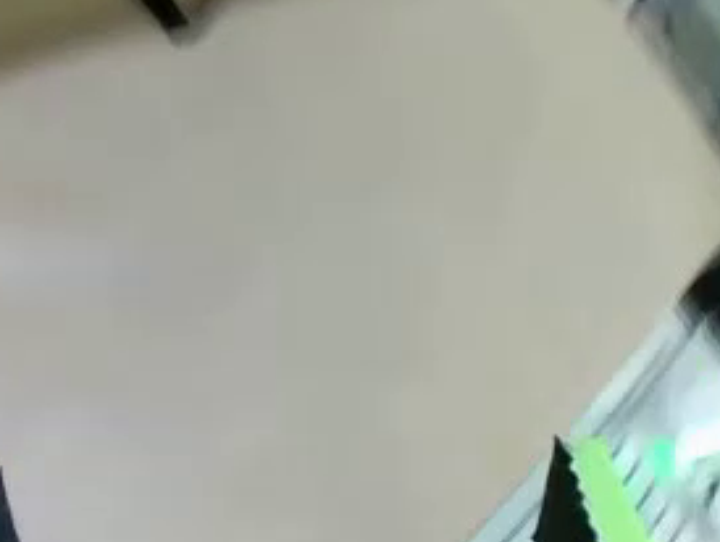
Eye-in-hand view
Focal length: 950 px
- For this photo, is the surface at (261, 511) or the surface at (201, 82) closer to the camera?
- The surface at (261, 511).
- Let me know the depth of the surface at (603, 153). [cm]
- 93.2 cm.
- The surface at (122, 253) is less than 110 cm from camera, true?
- Yes.
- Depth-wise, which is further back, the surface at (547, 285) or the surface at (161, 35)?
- The surface at (547, 285).
